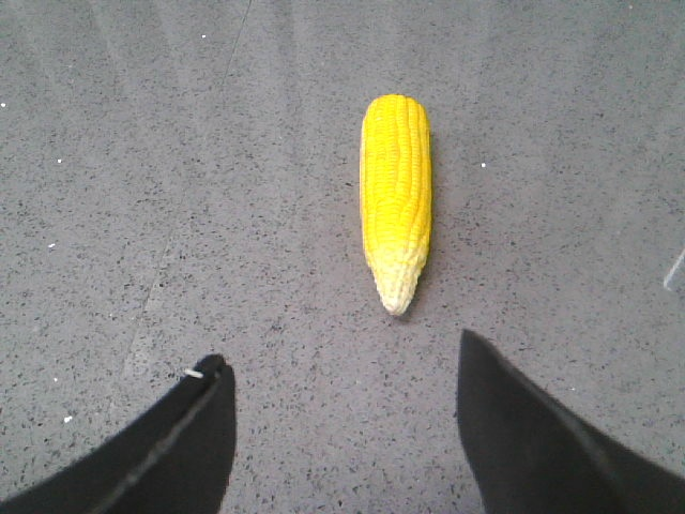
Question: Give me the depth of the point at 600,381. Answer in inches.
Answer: roughly 11.5 inches

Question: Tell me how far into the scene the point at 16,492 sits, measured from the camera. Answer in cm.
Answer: roughly 26.0 centimeters

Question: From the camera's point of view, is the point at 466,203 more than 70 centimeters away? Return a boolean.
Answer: false

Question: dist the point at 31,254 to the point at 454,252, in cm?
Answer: roughly 28.4 centimeters

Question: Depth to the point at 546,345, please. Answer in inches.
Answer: roughly 12.1 inches

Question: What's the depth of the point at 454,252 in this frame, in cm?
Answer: roughly 35.3 centimeters

